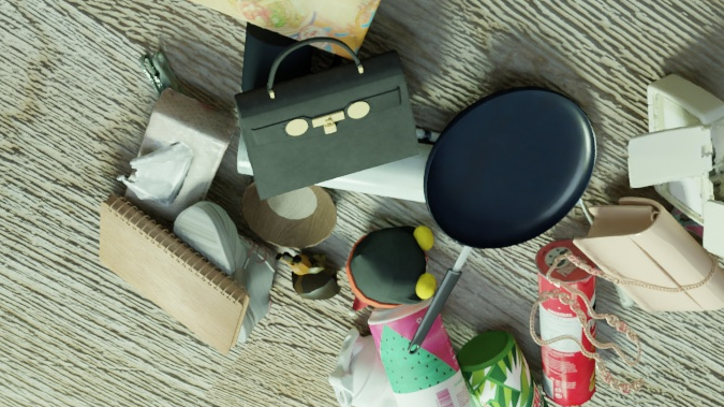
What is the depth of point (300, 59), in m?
1.001
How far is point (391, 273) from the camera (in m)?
1.139
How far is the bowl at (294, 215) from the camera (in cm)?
117.9
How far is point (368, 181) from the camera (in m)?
1.071
